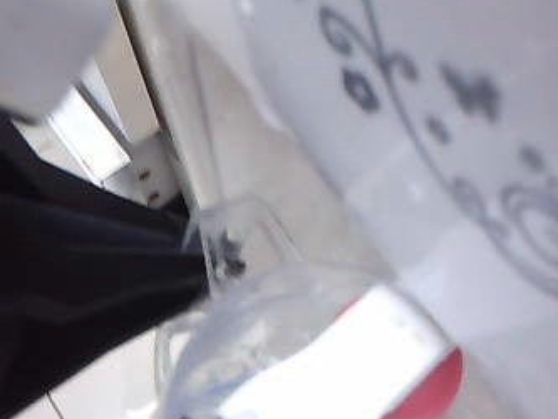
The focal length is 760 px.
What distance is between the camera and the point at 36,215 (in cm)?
17.0

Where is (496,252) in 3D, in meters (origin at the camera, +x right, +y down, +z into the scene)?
(0.024, 0.005, 0.084)

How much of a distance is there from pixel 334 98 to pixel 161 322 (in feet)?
0.383

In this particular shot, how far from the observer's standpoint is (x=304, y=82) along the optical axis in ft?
0.330

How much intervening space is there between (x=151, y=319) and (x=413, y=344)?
0.298 ft

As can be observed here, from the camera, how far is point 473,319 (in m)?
0.099

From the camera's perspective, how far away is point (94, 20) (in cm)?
10.6

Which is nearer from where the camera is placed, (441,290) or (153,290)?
(441,290)

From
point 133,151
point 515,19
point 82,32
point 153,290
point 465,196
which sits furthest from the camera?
point 133,151

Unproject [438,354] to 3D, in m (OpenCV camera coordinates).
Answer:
(0.025, 0.023, 0.123)

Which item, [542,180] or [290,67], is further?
[290,67]

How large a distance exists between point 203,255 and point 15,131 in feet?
0.184

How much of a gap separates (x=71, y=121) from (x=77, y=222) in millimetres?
260

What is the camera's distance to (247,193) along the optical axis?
0.190 metres

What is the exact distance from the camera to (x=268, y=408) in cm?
11.4

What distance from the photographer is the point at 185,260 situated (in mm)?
193

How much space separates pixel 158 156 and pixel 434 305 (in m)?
0.352

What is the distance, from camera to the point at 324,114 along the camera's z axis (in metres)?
0.101

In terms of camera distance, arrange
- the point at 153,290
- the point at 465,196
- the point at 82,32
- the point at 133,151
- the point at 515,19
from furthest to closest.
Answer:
1. the point at 133,151
2. the point at 153,290
3. the point at 82,32
4. the point at 465,196
5. the point at 515,19

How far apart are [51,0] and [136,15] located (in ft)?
0.773

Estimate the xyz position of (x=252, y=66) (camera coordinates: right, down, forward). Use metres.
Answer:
(-0.004, -0.022, 0.114)

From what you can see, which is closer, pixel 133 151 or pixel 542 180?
pixel 542 180

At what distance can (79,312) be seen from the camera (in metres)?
0.164
